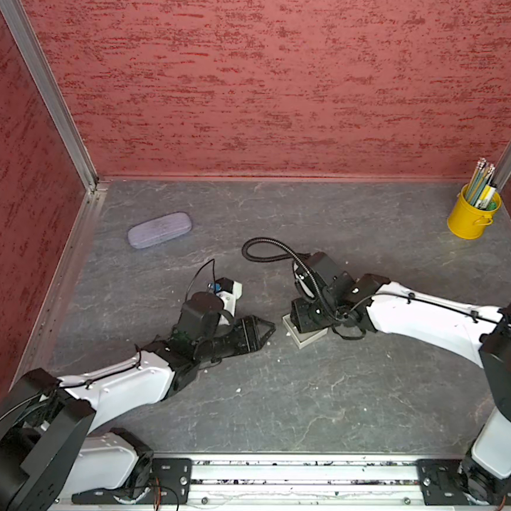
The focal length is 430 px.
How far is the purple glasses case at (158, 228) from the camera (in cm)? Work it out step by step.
Physical size ≈ 17.1 cm
Endpoints: (126, 239), (191, 218)
Size in pixels = √((191 − 126)² + (239 − 218)²) = 68 px
Depth = focal length × physical size ÷ size in pixels = 430 × 17.1 ÷ 68 = 108.1 cm
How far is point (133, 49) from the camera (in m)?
0.954
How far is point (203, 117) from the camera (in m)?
1.096
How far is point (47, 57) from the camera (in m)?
0.981
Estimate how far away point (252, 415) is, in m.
0.832
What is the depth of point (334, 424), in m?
0.821
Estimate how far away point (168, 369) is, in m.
0.618
